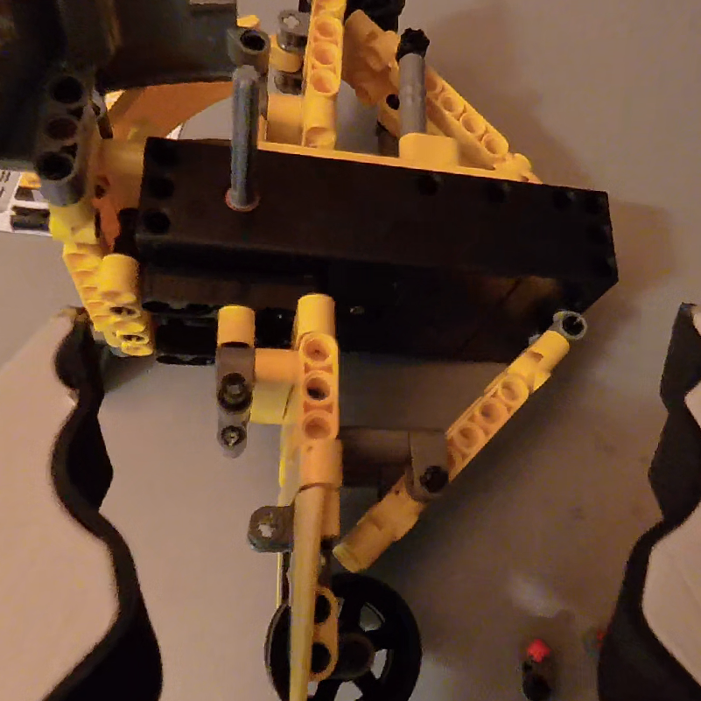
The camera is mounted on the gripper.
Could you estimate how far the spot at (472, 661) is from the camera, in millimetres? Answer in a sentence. The camera sees the spot at (472, 661) at a depth of 175 millimetres.
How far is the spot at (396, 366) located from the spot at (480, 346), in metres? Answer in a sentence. A straight line from the spot at (396, 366) to the spot at (480, 346) would be 0.032 metres long.
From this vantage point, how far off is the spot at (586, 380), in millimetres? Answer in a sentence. Along the camera's viewing axis, the spot at (586, 380) is 203 millimetres out.
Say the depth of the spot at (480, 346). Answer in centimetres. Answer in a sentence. The range from the camera to the spot at (480, 346) is 19.0 centimetres.
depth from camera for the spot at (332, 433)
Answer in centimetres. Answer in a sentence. The depth of the spot at (332, 433) is 13.0 centimetres.
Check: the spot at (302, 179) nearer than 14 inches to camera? yes
